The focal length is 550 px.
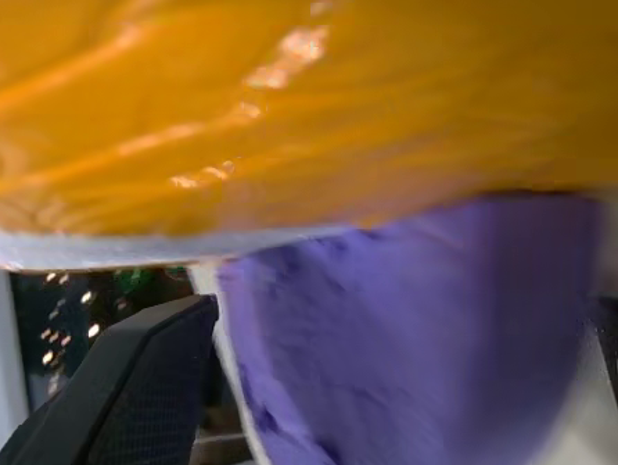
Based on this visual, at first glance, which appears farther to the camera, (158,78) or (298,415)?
(298,415)

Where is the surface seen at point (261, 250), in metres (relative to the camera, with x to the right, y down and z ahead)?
(-0.008, 0.003, 0.093)

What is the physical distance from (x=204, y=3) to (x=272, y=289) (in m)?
0.052

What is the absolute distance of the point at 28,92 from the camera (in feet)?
0.194

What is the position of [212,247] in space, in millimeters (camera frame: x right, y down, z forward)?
(-14, 2, 81)

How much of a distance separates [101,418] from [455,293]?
1.76 inches

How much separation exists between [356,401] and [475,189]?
38mm

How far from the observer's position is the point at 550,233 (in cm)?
6.9

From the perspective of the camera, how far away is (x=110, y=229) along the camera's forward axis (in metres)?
0.074

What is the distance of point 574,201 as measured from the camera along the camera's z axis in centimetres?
7.0

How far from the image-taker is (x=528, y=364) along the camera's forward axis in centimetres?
7.3

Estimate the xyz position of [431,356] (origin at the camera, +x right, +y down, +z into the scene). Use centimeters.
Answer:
(1.7, 1.7, 7.3)

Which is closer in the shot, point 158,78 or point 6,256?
point 158,78

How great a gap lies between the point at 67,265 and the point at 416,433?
58 mm

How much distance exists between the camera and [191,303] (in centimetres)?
9.9

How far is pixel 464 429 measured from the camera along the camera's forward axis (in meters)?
0.074

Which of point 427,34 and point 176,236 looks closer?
point 427,34

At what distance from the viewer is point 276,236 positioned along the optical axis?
0.267 feet

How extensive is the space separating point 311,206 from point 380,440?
38mm

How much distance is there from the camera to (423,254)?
0.071 meters
